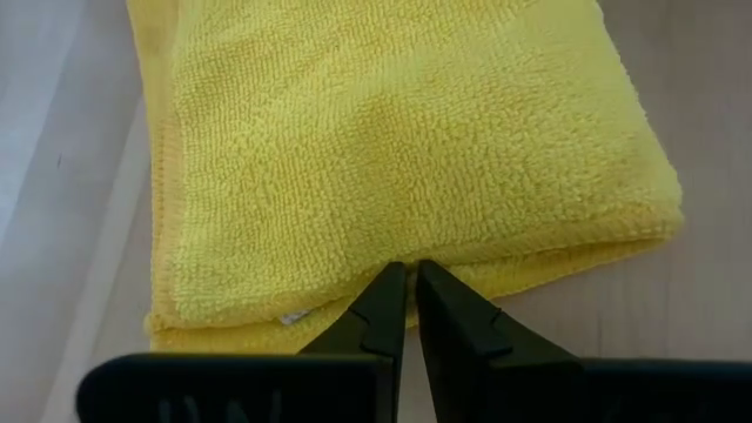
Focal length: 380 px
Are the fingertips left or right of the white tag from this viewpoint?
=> right
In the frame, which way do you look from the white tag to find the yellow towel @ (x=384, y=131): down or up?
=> up
